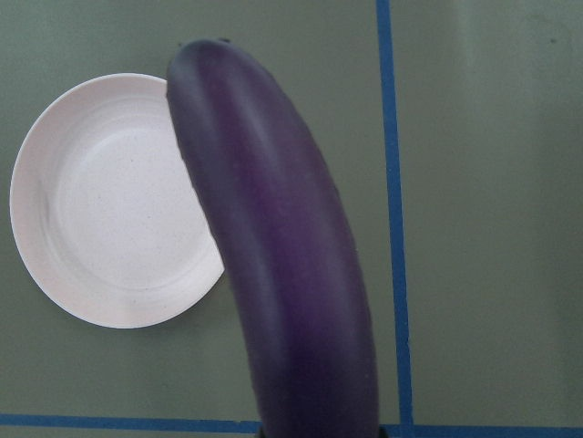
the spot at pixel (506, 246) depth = 31.7 centimetres
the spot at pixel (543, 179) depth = 31.2 centimetres
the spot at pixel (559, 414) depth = 31.0 centimetres
